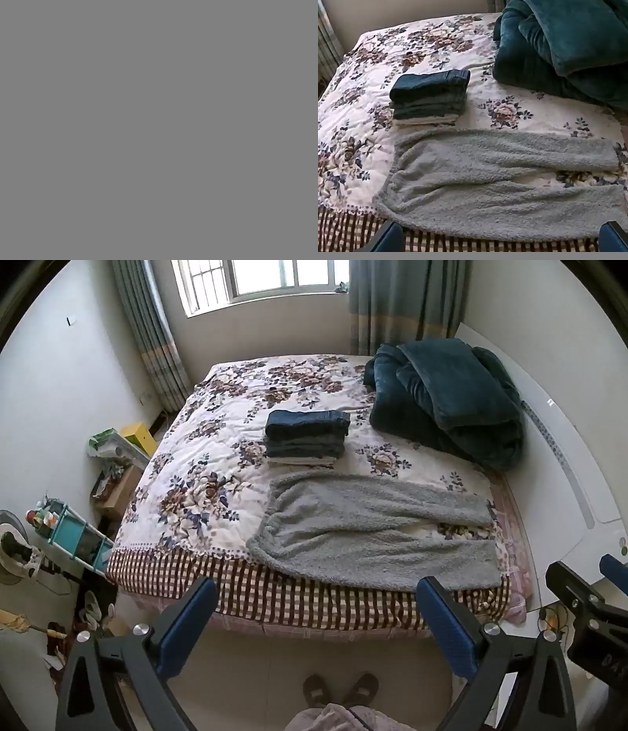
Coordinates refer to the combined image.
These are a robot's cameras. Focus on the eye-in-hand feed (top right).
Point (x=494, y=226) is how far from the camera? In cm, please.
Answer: 67.3 centimeters
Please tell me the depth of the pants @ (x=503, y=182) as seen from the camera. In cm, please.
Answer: 77.2 centimeters
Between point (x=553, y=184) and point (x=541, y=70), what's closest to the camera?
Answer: Point (x=553, y=184)
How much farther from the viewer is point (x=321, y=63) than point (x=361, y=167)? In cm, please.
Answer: 120.4 centimeters
